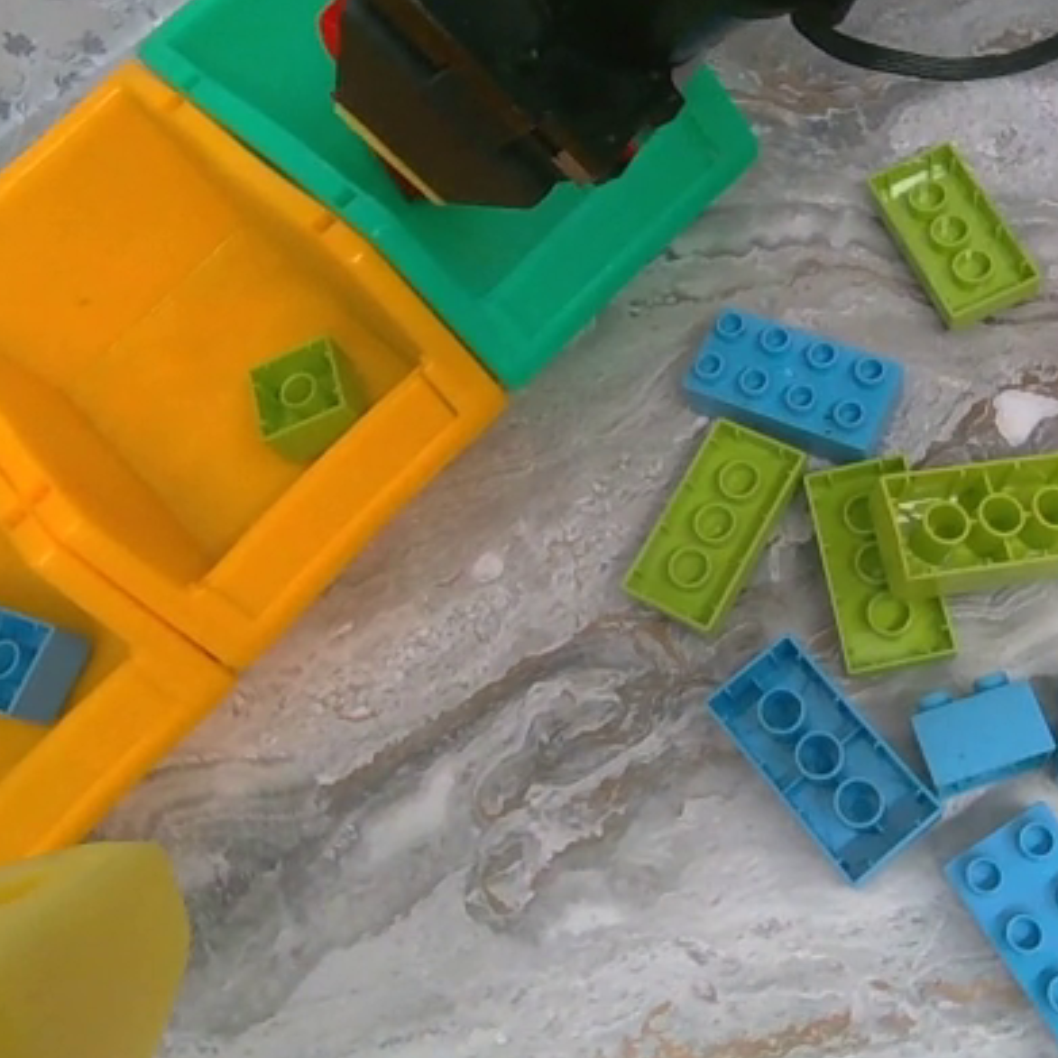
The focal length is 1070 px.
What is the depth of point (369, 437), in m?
0.327
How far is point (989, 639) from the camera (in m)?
0.310
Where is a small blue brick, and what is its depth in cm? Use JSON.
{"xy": [813, 393], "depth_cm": 32.6}
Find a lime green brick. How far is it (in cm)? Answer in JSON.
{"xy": [891, 631], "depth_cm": 30.7}
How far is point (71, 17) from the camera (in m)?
0.493
